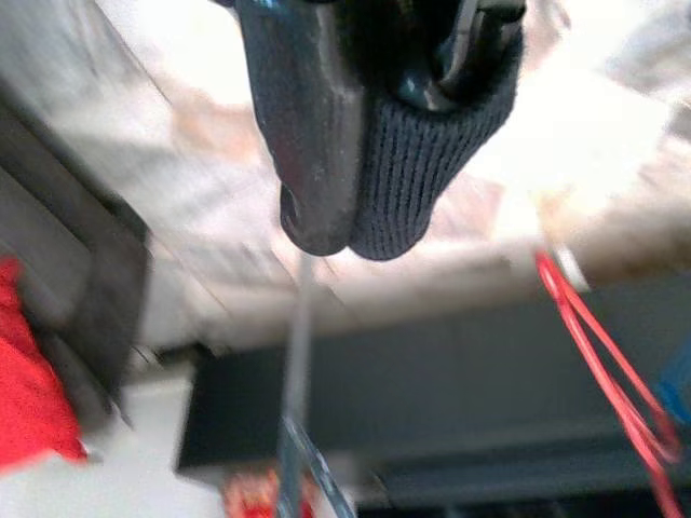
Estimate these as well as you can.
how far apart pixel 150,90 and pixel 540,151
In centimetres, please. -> about 85.8 cm
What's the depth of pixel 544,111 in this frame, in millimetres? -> about 916 mm
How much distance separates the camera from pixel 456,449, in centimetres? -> about 94.8 cm
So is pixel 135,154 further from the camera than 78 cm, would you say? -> yes
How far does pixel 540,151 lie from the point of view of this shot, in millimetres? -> about 994 mm
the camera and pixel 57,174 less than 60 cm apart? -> no
